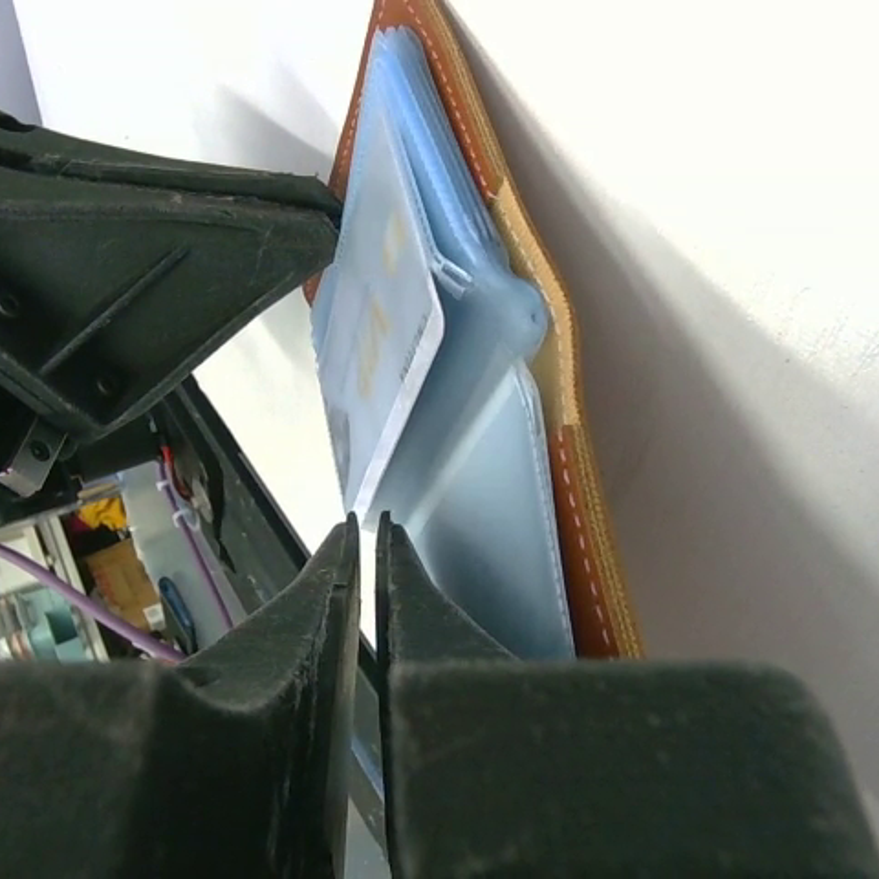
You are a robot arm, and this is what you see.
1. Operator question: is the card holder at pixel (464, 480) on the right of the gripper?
yes
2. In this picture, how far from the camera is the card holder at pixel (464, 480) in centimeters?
12.2
